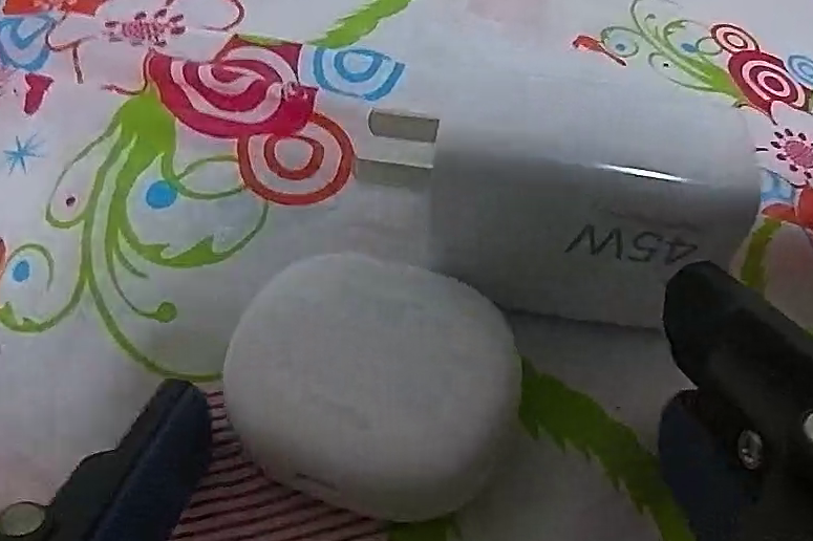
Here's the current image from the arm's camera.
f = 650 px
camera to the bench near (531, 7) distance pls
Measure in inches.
8.1 in

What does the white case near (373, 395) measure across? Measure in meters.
0.052 m

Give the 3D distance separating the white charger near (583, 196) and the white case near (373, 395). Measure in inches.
1.8 in

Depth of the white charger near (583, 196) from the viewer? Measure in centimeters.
10.2 cm

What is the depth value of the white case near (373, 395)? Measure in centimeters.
10.1 cm

